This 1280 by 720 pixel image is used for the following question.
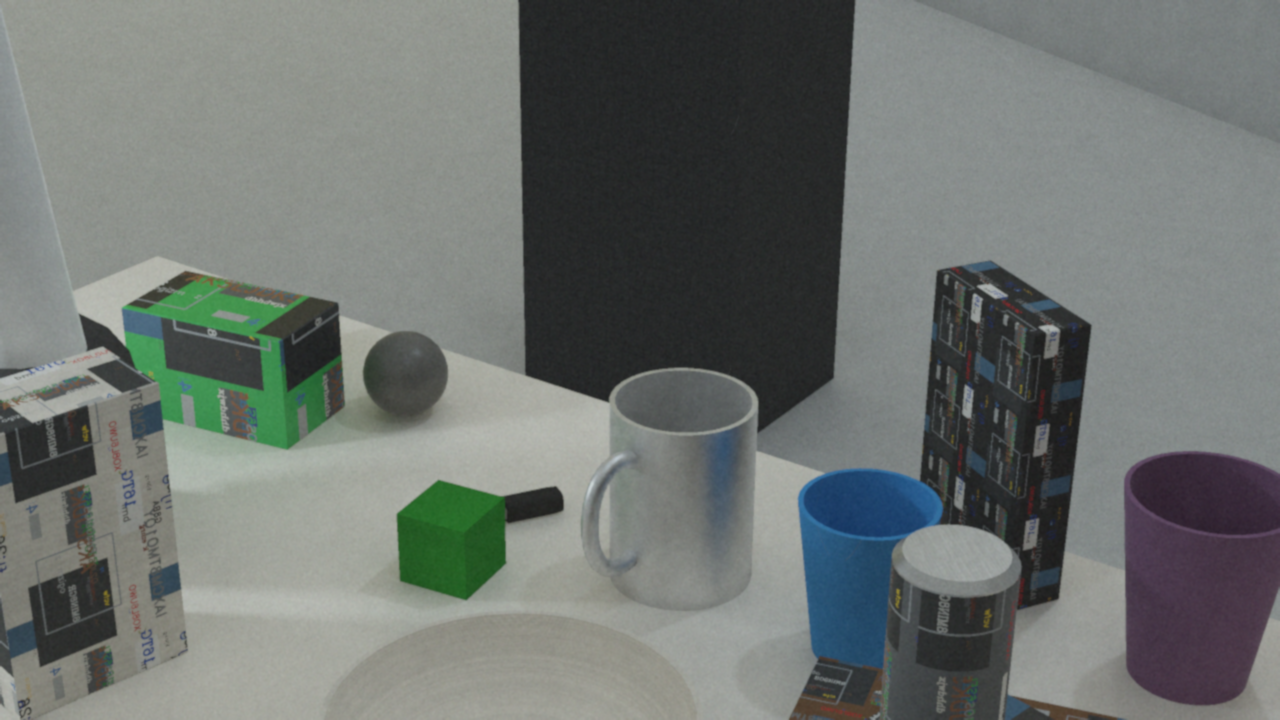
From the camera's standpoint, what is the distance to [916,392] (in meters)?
3.10

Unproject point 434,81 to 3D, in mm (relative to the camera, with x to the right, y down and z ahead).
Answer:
(-478, -648, 4539)

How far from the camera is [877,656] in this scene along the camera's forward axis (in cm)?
103.1

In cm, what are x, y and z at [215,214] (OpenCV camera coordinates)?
(-82.0, -28.1, 377.0)

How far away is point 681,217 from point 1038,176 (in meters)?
1.44

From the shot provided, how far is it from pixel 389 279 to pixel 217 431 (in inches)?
87.73

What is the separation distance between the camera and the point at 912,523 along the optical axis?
3.441 feet

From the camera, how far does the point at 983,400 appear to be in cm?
107.5

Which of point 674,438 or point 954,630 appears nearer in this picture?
point 954,630

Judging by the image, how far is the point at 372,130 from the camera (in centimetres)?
422.3

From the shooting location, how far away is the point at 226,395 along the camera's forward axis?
1.26 metres

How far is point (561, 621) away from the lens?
1.00m

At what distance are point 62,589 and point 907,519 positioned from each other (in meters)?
0.44

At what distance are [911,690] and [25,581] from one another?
0.45m

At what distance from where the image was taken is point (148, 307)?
1270mm

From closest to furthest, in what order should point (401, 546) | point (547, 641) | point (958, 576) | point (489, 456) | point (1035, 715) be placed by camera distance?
point (958, 576) < point (1035, 715) < point (547, 641) < point (401, 546) < point (489, 456)

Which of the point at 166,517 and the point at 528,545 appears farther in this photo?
the point at 528,545
